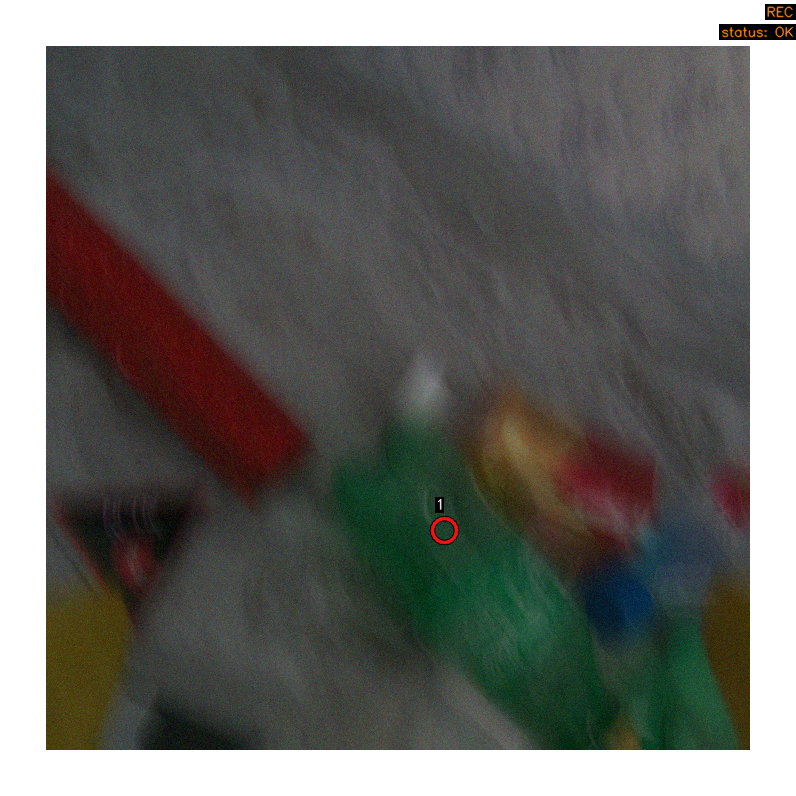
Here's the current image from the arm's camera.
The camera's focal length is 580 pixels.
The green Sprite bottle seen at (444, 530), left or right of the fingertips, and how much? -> 0.5 in to the right
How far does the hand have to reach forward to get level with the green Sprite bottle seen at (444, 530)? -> around 4.4 in
